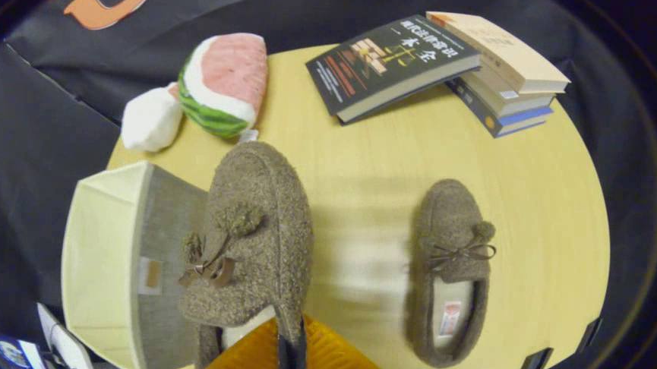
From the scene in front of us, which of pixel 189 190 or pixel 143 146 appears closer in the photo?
pixel 189 190

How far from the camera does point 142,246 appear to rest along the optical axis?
7.03 inches

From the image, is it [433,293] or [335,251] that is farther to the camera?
[335,251]

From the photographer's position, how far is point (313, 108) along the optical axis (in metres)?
0.415

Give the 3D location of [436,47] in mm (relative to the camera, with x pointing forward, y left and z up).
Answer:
(291, -172, 248)

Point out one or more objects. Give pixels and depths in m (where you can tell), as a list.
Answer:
- storage box [101,260]: 0.240 m
- pale wooden table [522,184]
- watermelon-slice plush [225,81]: 0.332 m
- white plush [152,119]: 0.363 m
- dark-covered book [390,64]: 0.327 m
- brown woollen slipper [257,237]: 0.120 m

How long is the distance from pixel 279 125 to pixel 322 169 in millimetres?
130

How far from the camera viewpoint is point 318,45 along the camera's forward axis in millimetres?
583

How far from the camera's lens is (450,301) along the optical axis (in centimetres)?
21.6

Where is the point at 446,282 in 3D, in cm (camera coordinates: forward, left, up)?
(20.0, -11.8, -10.4)

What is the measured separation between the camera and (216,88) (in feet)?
1.070

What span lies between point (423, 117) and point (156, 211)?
40.5 centimetres

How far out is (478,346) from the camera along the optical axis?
196mm

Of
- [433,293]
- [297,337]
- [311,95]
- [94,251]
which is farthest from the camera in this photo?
[311,95]

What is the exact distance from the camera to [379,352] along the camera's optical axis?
0.741 ft

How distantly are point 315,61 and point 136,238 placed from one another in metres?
0.432

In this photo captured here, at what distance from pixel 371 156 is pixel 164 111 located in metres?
0.396

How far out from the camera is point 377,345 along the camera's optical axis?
0.231 m
